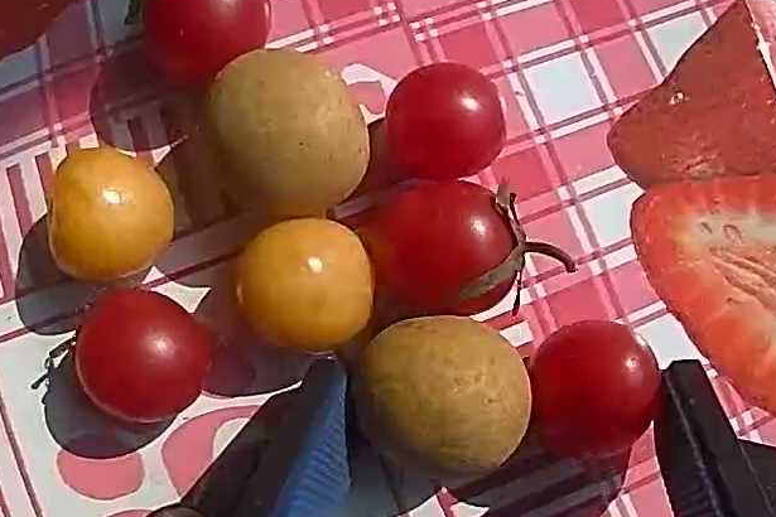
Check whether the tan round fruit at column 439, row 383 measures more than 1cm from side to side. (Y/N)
Y.
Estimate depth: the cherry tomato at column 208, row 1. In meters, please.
0.122m.
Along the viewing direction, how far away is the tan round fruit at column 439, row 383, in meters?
0.106m.
